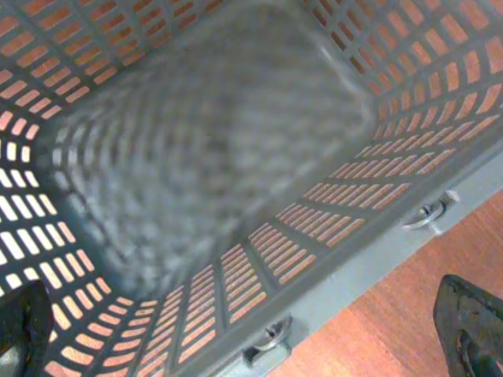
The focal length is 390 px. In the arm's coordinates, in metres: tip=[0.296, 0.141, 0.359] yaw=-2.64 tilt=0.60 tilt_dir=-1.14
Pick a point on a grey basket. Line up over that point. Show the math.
Grey basket: at (466, 35)
Where the gripper would land: (230, 235)
Gap right in the picture ≈ 0.176 m
Gap up in the picture ≈ 0.159 m
Picture right, in the arm's axes = (cos(yaw), sin(yaw)) = (cos(-2.64), sin(-2.64)) = (-0.877, -0.481)
Picture up, in the arm's axes = (-sin(yaw), cos(yaw)) = (0.481, -0.877)
Move = gap right × picture right + gap up × picture up = 0.176 × (-0.877, -0.481) + 0.159 × (0.481, -0.877) = (-0.078, -0.224) m
New position = tip + move = (0.296, 0.141) + (-0.078, -0.224) = (0.218, -0.083) m
Length of the move = √((-0.078)² + (-0.224)²) = 0.237 m
Lined up before moving (within 0.02 m)? 0.237 ≥ 0.02, so no
